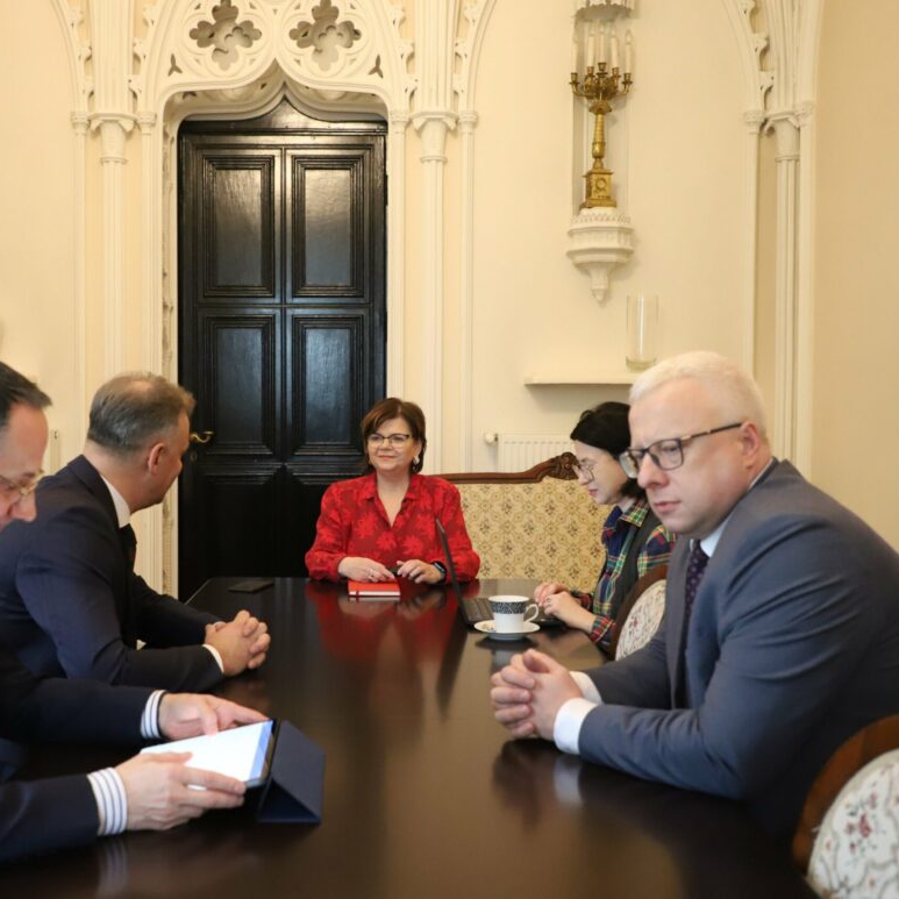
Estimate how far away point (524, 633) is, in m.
2.918
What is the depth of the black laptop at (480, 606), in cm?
318.2
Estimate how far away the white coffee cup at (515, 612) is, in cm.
289.8
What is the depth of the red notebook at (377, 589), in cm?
355.7
